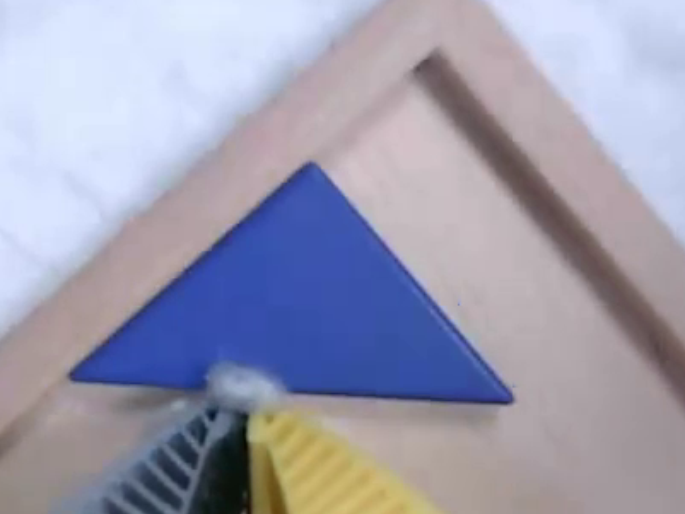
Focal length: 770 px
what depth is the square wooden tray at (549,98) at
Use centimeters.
about 11.9 centimeters

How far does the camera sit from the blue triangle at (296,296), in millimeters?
about 115 millimeters

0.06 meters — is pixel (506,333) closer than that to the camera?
nope

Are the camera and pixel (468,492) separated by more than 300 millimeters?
nope

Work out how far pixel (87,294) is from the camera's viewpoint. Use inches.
about 4.4 inches

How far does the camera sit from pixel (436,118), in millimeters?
about 122 millimeters

